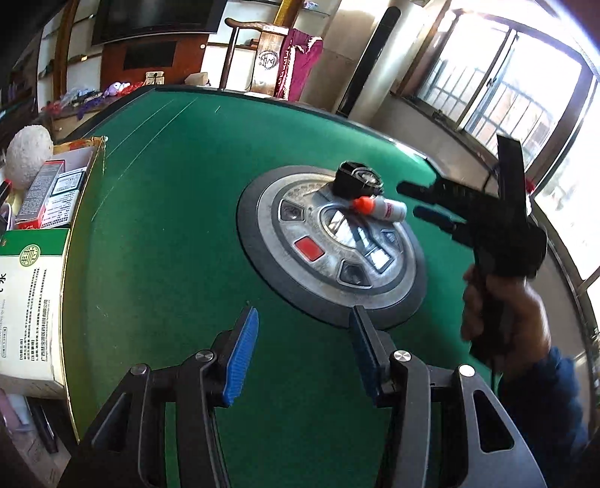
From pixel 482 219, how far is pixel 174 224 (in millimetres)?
261

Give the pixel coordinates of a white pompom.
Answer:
(28, 154)

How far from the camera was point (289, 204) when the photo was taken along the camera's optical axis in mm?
237

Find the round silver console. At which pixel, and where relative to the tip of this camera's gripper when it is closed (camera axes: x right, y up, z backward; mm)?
[300,210], offset (0, 80, -106)

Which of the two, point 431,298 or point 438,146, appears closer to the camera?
point 431,298

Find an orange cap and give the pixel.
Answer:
(364,204)

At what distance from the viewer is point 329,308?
0.18 meters

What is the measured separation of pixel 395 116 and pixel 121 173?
6.212 ft

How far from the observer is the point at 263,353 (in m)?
0.14

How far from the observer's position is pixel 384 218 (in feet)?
0.87

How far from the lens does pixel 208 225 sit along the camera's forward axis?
18.7 cm

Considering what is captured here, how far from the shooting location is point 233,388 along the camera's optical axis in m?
0.07

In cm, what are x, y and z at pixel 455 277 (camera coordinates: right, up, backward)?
(21.5, -3.2, -26.8)

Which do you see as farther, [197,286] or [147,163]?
[147,163]

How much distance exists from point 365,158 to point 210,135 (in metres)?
0.28

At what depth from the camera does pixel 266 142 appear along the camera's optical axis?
1.022ft

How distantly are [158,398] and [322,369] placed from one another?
112 millimetres

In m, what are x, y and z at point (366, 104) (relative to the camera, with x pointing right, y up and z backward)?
(0.495, 1.140, -1.437)

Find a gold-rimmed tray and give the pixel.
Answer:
[96, 154]

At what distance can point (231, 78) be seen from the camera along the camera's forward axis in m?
0.78

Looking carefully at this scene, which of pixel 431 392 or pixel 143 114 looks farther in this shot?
pixel 143 114
